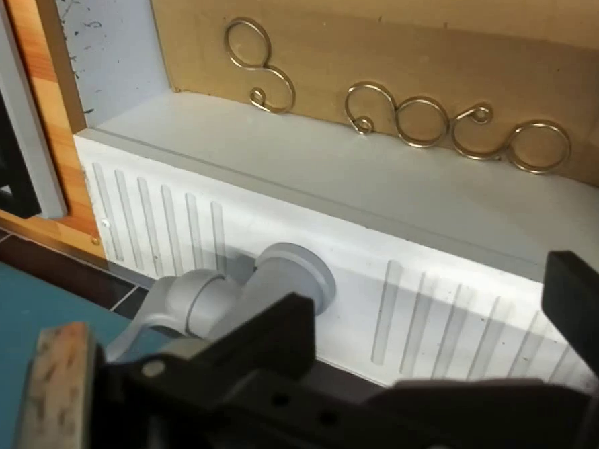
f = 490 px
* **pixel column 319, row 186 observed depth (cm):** 28
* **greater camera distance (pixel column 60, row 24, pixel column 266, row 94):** pixel column 266, row 94
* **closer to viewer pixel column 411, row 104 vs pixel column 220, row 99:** pixel column 411, row 104
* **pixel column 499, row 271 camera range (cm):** 23
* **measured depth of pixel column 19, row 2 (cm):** 29
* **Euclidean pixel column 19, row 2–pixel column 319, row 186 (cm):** 20
